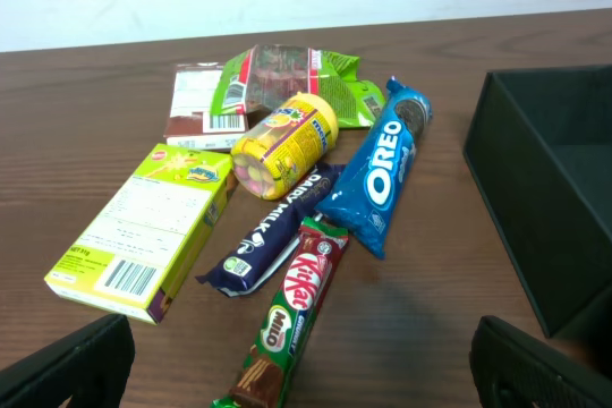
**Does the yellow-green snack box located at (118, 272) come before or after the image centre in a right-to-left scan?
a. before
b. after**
b.

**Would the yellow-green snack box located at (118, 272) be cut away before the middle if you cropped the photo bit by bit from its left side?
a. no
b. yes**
b.

